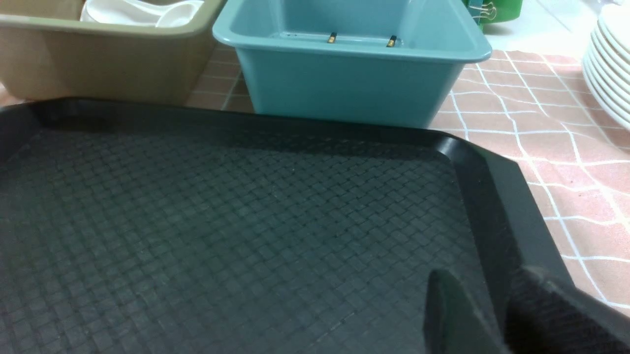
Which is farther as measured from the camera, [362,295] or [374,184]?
[374,184]

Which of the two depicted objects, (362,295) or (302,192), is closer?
(362,295)

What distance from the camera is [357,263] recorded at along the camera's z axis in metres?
0.296

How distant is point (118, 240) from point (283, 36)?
1.325 feet

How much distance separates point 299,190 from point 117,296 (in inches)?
5.82

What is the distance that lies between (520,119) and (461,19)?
123 mm

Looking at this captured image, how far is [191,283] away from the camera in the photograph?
27.7cm

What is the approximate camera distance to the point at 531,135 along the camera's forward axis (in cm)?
43.8

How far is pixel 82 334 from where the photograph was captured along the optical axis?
0.812 ft

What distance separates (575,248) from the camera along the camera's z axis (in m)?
0.324

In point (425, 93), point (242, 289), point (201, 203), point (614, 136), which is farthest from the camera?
point (614, 136)

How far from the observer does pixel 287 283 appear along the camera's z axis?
0.919ft

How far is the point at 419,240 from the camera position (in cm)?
31.6

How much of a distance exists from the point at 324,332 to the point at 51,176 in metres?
0.252

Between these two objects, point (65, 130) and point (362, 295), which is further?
point (65, 130)

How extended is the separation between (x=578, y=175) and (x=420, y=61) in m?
0.173

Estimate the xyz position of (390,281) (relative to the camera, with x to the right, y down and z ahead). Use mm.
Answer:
(42, 62, 285)

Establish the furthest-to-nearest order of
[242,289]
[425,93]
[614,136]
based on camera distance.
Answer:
[614,136]
[425,93]
[242,289]

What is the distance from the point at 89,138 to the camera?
395 millimetres

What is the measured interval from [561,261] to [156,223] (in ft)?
0.864

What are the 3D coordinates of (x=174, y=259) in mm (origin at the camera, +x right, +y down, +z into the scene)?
(-98, 48, 292)

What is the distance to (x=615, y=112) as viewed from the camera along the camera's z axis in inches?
17.25

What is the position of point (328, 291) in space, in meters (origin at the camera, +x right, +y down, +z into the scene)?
(0.002, 0.066, 0.277)
